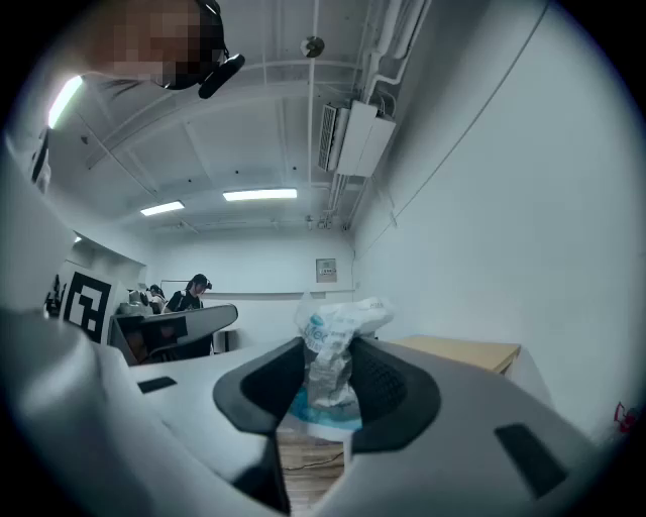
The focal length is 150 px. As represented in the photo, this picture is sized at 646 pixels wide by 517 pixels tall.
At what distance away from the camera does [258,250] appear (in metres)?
3.458

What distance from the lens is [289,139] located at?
193.0 cm

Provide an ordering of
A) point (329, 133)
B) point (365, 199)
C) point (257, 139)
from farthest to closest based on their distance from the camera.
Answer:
1. point (365, 199)
2. point (257, 139)
3. point (329, 133)

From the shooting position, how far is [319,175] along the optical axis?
8.427 feet

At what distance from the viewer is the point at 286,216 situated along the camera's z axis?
325.0cm

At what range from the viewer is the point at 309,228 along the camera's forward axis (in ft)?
12.034

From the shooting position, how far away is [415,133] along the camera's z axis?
123.1 centimetres

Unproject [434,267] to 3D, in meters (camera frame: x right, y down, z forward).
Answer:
(0.988, 0.046, 1.221)

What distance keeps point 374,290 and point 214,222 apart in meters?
3.758

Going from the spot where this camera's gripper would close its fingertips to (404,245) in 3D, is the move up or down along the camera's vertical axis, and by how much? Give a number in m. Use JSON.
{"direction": "up", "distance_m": 0.245}

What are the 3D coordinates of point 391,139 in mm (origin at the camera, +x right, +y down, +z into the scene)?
(906, -1703, 1696)

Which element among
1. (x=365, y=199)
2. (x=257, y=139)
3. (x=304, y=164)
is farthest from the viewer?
(x=365, y=199)

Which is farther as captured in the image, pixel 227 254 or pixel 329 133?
pixel 227 254

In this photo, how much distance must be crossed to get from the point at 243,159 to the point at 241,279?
2502mm

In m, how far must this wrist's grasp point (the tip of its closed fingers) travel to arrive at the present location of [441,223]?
1.473

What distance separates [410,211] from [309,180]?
1.553 metres

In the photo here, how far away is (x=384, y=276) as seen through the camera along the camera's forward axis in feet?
7.245

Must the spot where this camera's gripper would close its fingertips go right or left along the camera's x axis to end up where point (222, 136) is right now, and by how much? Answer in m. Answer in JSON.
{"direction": "left", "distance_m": 1.577}

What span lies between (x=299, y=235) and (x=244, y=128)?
245.9 centimetres

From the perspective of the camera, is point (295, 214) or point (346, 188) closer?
point (346, 188)

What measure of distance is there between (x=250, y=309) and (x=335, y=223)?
2.875 m

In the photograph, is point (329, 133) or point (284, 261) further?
point (284, 261)

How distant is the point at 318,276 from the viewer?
3.459 meters

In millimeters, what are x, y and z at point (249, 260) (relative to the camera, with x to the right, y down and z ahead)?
(-1802, -46, 3386)

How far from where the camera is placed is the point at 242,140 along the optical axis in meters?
1.822

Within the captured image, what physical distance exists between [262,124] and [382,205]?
2139 millimetres

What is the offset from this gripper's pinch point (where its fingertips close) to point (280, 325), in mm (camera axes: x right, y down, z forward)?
(-1023, 1376, 3095)
